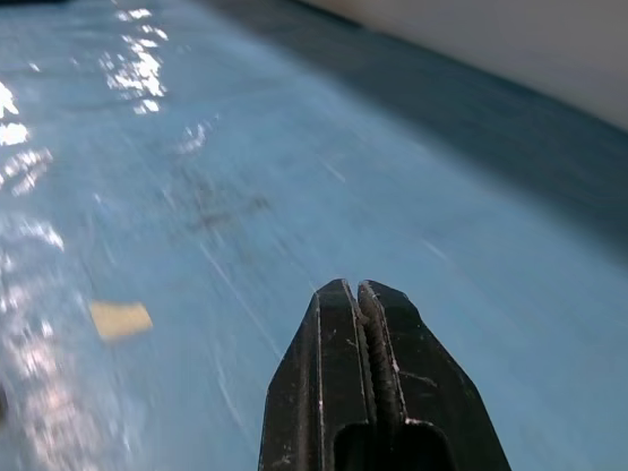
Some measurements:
Looking at the surface at (99, 249) and the surface at (337, 319), the one further back is the surface at (99, 249).
The camera's distance to the surface at (283, 419) comes out to 0.063 m.
The depth of the surface at (157, 191) is 0.322 m.
The depth at the surface at (432, 421) is 0.060 m.
The distance between the lens and the surface at (268, 450) is 0.060 m.
The estimated depth of the surface at (156, 157) from the camera is 0.356 m.
